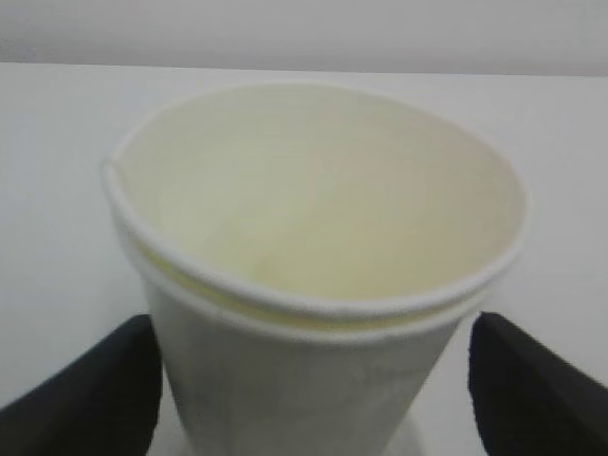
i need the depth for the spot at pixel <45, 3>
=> 310 mm
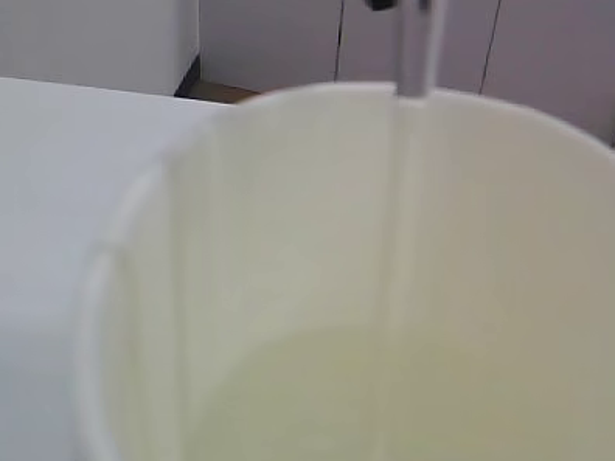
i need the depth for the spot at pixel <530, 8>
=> 2003 mm
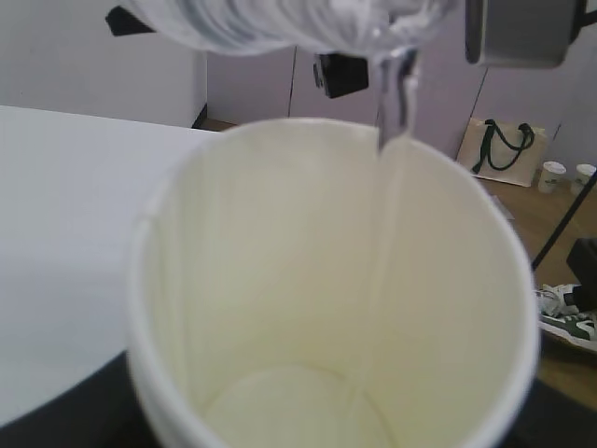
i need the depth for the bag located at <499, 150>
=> 2152 mm
